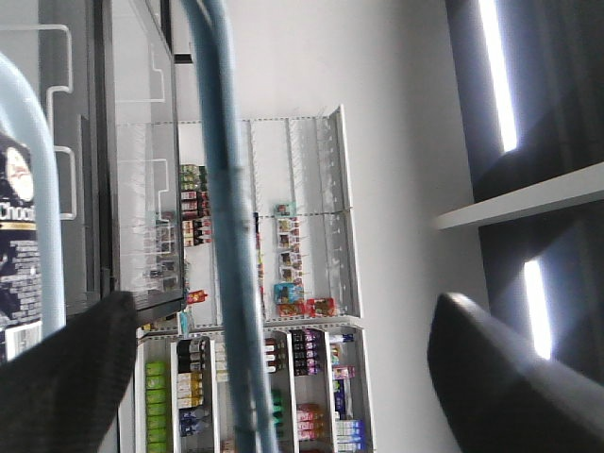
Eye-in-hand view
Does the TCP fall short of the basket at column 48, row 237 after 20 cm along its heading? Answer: no
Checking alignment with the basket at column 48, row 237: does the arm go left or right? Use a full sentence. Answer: From the hand's current position, the basket at column 48, row 237 is to the left.
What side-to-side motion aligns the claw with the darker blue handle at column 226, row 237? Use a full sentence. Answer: The left/right gap between the gripper fingers and the darker blue handle at column 226, row 237 measures 0.015 m left.
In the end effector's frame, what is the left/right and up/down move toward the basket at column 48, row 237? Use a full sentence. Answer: In gripper coordinates, pointing the fingers straight at the basket at column 48, row 237 calls for a shift of 0.120 m left and 0.029 m down.
